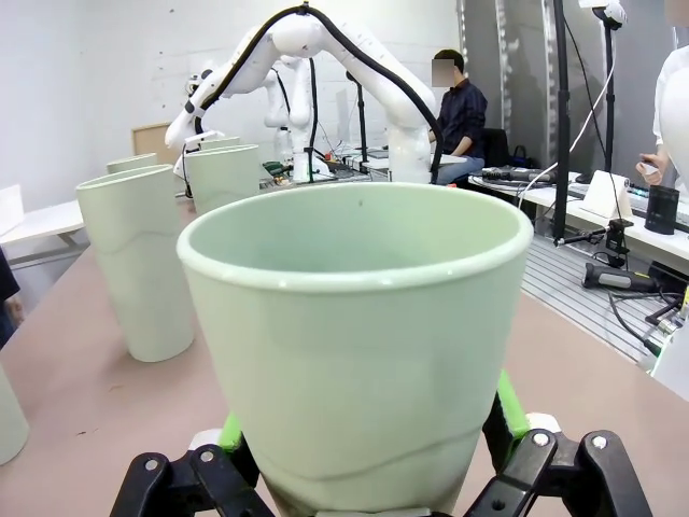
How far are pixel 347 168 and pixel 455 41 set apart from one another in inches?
100.57

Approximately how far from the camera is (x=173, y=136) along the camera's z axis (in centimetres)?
94.7

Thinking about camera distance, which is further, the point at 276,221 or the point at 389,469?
the point at 276,221

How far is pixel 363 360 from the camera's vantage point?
63 mm

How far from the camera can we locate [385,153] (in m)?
2.648

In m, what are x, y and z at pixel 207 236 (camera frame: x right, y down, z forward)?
(-0.035, -0.007, 0.094)

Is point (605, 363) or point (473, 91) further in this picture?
point (473, 91)

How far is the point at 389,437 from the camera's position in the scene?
0.072m

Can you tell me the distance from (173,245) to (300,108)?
1.914 meters

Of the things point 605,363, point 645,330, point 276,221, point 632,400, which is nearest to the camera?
point 276,221

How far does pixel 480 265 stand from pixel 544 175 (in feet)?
4.241

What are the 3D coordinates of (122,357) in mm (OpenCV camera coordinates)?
(-208, 85, 316)

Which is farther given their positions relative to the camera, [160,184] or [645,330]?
[645,330]

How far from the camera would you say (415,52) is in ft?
11.829

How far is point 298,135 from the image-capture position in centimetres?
207.0

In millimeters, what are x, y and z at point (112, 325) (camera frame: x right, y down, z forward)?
(-255, 66, 371)

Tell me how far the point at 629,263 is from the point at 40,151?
2.781m

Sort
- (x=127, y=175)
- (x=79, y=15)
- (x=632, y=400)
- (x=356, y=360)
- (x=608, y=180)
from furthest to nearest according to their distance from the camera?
(x=79, y=15) > (x=608, y=180) > (x=127, y=175) > (x=632, y=400) > (x=356, y=360)

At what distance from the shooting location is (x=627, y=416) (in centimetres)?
21.0

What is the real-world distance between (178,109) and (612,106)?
139.41 inches

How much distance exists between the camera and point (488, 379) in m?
0.078

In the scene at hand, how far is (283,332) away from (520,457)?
66mm

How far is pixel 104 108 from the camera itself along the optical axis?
2.968 metres
